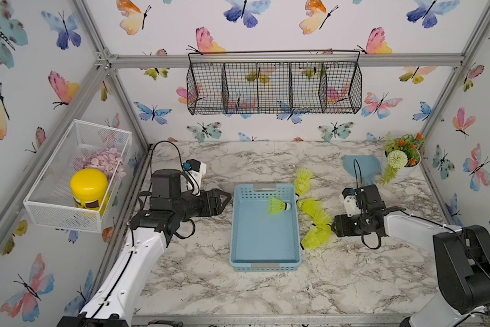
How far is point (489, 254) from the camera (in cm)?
48.6
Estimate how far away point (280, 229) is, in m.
0.978
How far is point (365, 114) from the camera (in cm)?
115.8
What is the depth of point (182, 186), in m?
1.103
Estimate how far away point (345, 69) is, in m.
0.958
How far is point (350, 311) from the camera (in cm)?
82.3
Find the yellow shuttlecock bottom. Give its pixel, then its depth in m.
(275, 204), 0.997 m
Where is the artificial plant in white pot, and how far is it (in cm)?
(403, 154), 98.8 cm
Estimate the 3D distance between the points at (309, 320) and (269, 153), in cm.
65.0
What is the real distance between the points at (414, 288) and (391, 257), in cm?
10.6
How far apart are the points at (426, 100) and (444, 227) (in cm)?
72.7
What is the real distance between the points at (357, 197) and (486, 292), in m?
0.371
